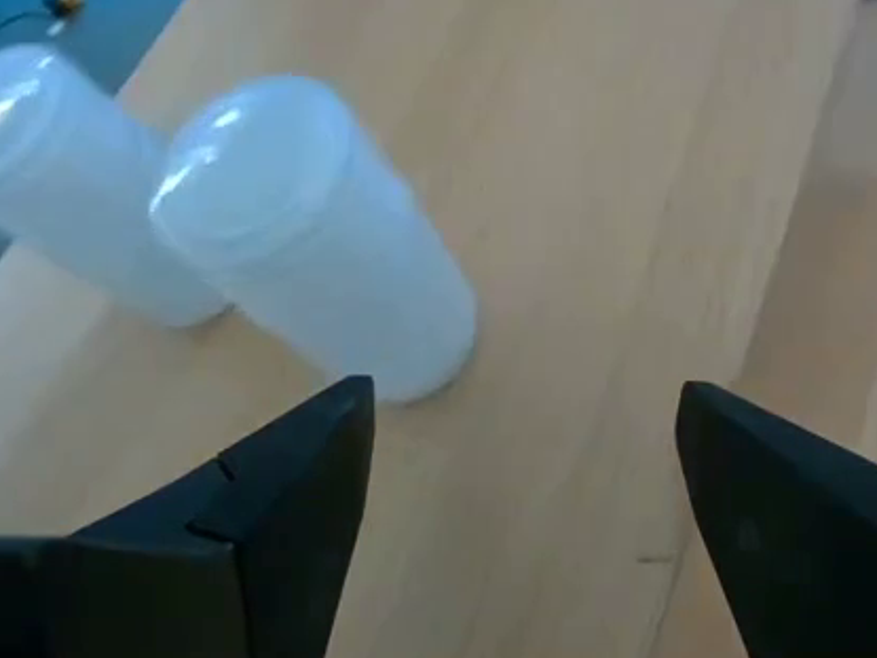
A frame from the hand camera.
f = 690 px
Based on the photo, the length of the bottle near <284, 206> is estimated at 6.7 cm.
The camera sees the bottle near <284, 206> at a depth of 9.3 cm.
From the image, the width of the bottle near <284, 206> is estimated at 3.3 cm.
